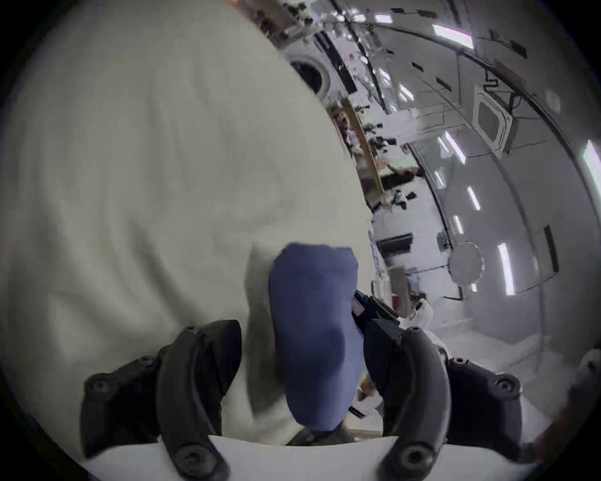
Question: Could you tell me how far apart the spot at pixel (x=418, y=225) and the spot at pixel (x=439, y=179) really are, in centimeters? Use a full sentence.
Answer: The actual distance between the spot at pixel (x=418, y=225) and the spot at pixel (x=439, y=179) is close to 236.1 centimeters.

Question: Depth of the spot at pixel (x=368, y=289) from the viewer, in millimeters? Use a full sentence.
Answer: In this image, the depth of the spot at pixel (x=368, y=289) is roughly 564 millimeters.

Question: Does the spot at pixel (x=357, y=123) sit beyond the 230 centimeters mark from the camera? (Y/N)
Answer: N

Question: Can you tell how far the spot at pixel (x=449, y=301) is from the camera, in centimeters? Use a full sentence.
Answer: The spot at pixel (x=449, y=301) is at a depth of 404.7 centimeters.

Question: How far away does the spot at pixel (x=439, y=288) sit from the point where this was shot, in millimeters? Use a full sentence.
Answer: The spot at pixel (x=439, y=288) lies at roughly 4263 millimeters from the camera.

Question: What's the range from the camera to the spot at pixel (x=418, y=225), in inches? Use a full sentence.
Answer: The range from the camera to the spot at pixel (x=418, y=225) is 181.6 inches.

